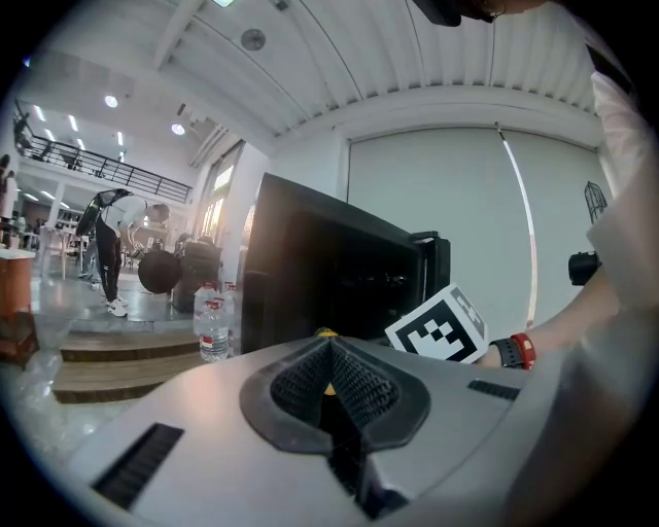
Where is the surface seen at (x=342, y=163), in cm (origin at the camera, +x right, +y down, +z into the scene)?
(15.3, -117.2, 169.4)

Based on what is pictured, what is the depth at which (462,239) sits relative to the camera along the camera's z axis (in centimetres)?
117.5

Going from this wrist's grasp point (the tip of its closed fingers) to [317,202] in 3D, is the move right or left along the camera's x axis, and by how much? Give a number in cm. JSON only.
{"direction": "left", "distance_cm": 2.4}

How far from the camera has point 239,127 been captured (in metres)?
1.592

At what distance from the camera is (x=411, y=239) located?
1.119ft

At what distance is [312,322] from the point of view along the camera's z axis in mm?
557

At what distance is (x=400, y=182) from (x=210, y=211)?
17.817ft

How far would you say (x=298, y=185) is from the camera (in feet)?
0.622

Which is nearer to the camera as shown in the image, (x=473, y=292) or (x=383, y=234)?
(x=383, y=234)

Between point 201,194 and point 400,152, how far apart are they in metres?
7.378

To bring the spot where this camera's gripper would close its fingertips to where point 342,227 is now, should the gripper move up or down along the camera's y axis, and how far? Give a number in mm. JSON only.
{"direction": "up", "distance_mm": 104}

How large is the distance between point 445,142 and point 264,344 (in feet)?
7.578

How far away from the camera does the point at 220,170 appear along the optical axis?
15.633 ft

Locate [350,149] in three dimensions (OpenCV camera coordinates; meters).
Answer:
(0.284, -1.505, 1.848)

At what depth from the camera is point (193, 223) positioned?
16.275 ft

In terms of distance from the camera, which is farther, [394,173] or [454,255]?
[394,173]

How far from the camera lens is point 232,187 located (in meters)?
2.889

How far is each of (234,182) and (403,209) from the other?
3365 mm

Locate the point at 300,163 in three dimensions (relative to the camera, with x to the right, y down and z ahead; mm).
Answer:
(-402, -1338, 1919)

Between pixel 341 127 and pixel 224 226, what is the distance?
269.5 centimetres

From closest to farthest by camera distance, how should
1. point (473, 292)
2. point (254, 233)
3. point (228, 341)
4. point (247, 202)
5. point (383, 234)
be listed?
point (254, 233) → point (383, 234) → point (473, 292) → point (228, 341) → point (247, 202)

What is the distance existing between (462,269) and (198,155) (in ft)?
30.113

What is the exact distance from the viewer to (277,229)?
6.92 inches

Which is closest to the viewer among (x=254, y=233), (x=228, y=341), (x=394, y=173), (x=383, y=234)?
(x=254, y=233)

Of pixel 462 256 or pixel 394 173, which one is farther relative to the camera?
pixel 394 173

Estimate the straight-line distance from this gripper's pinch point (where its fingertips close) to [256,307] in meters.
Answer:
0.099

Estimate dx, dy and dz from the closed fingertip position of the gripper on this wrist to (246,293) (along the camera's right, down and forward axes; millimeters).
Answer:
(-96, -18, 43)
